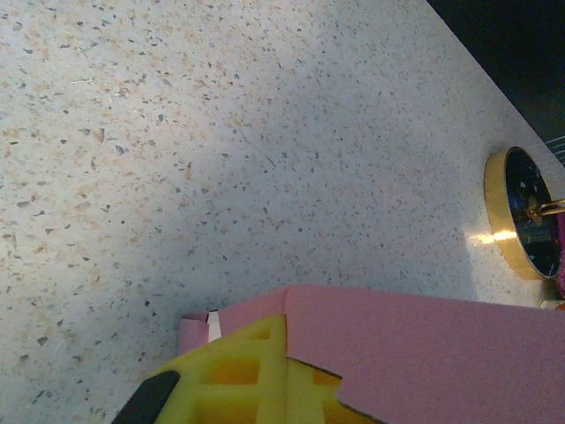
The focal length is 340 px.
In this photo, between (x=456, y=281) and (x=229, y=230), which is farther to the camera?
(x=456, y=281)

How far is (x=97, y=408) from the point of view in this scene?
124mm

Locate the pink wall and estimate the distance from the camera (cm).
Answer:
(424, 353), 5.2 cm

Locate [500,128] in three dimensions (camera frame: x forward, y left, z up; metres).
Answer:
(0.439, -0.282, 0.107)

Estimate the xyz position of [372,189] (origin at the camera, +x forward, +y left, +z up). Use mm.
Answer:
(249, -66, 16)

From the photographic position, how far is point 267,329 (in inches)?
3.21

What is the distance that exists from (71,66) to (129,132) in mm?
34

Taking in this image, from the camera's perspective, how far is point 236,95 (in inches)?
7.57

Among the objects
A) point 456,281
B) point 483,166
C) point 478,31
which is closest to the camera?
point 456,281

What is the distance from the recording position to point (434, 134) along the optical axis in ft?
1.067

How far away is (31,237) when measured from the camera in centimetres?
12.3

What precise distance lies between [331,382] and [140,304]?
0.339 feet

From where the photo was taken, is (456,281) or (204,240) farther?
(456,281)

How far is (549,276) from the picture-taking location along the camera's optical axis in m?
0.376

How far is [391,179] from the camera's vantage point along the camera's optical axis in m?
0.266

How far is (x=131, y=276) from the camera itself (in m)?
0.141

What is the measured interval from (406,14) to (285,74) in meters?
0.206

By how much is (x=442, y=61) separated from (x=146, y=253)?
37.2 cm
